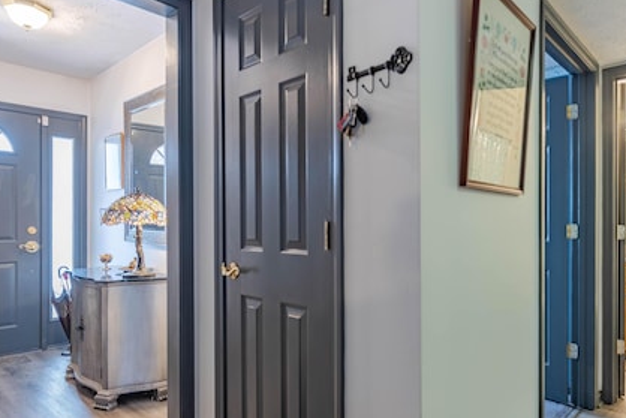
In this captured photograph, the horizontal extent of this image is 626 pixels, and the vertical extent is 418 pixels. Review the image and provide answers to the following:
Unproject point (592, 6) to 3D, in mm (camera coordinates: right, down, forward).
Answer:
(1348, -970, 2069)

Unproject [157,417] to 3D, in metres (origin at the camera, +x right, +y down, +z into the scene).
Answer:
(-0.93, 1.27, 2.72)

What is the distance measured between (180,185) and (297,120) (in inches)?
30.4

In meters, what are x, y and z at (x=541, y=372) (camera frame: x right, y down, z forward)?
(1.04, 0.74, 1.89)

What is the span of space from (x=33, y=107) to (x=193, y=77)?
2755 millimetres

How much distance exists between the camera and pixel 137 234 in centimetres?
320

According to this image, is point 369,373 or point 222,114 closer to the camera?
point 369,373

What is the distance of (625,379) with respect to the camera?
2989mm

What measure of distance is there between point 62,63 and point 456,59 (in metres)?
3.75

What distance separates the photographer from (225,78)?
2029 mm

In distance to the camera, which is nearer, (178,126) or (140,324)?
(178,126)

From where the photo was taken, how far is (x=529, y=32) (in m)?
1.77

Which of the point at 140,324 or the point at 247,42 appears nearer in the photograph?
the point at 247,42

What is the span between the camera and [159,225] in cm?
335

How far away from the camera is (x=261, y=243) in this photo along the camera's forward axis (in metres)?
1.82

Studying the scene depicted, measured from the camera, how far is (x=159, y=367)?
9.98 feet

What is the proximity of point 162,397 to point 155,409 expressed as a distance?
160 mm

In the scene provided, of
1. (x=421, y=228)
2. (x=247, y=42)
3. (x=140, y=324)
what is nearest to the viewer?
(x=421, y=228)

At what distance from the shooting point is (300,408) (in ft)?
5.25

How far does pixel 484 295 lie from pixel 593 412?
1823 mm

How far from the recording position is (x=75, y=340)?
3.25 meters

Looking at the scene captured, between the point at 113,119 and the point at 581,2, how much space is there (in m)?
3.58

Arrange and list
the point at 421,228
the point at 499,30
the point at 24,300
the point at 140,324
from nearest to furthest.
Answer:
the point at 421,228 → the point at 499,30 → the point at 140,324 → the point at 24,300
